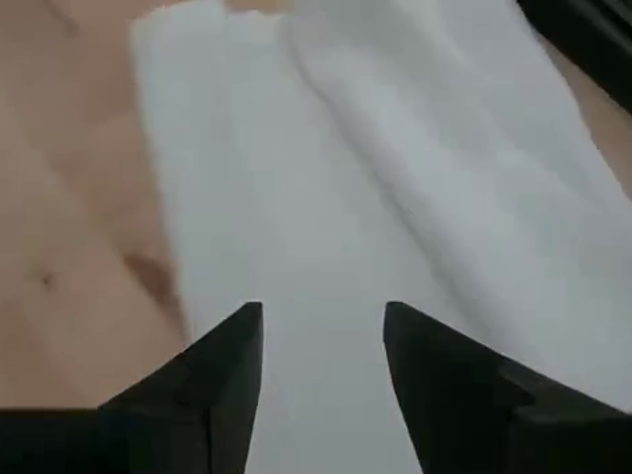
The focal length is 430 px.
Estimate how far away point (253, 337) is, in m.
0.086
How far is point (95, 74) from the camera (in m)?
0.200
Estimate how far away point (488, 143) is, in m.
0.201
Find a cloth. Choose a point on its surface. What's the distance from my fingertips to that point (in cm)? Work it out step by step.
Where the fingertips would meet: at (321, 315), depth ≈ 10.9 cm
Cloth: at (381, 167), depth ≈ 19.5 cm
Ahead = object depth - fingertip depth = 19.5 - 10.9 = 8.6 cm
Right of the fingertips ≈ 3.6 cm
Down from the fingertips ≈ -5.2 cm
Total distance = sqrt(ahead^2 + right^2 + down^2) = sqrt(8.6^2 + 3.6^2 + (-5.2)^2) = 10.7 cm
